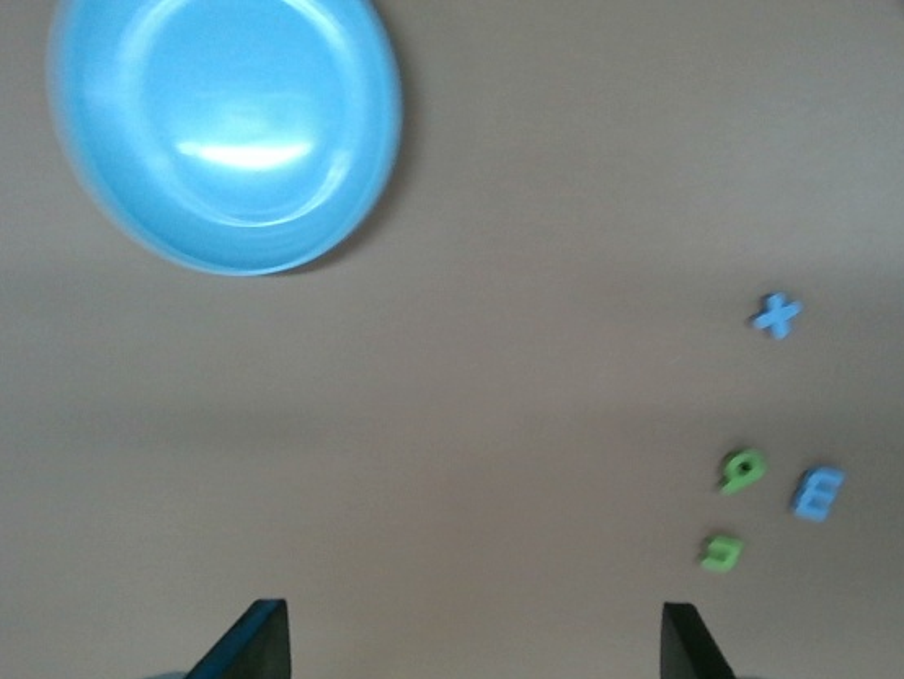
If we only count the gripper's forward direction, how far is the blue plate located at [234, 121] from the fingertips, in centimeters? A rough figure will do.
Around 25 cm to go.
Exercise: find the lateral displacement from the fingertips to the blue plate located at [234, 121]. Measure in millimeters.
Probably 164 mm to the left.
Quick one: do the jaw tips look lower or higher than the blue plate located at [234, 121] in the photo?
In the photo, the jaw tips appear lower than the blue plate located at [234, 121].
